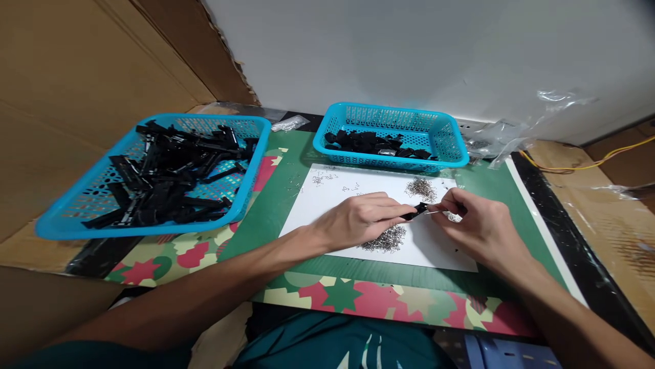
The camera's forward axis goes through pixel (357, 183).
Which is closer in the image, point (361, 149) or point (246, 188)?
point (246, 188)

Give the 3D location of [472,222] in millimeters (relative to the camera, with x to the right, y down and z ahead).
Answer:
(136, 61, 194)

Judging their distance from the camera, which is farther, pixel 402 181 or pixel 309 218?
pixel 402 181

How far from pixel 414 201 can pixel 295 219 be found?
0.686 feet

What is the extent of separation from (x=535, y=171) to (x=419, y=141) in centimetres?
27.2

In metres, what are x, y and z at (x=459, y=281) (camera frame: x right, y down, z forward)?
(0.143, 0.183, 0.230)

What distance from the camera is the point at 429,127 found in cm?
40.5

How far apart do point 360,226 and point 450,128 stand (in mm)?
346

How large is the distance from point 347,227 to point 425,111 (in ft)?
1.246

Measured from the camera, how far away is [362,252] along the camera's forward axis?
0.241 m

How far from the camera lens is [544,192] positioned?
339 mm

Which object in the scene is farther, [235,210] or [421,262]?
[421,262]

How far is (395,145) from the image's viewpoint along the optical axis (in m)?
0.347

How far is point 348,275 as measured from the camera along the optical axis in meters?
0.225

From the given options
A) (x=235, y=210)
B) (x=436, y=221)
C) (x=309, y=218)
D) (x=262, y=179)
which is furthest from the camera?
(x=262, y=179)

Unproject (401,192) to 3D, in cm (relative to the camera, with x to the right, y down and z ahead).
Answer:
(8.3, 2.3, 31.1)

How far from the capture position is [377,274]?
229mm

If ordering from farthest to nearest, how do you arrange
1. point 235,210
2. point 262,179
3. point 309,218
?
1. point 262,179
2. point 309,218
3. point 235,210

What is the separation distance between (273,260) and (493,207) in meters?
0.257

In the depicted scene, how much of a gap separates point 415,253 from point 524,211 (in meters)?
0.249

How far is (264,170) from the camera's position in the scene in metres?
0.317

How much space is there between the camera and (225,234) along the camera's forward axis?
243 millimetres

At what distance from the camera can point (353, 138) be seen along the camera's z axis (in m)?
0.303
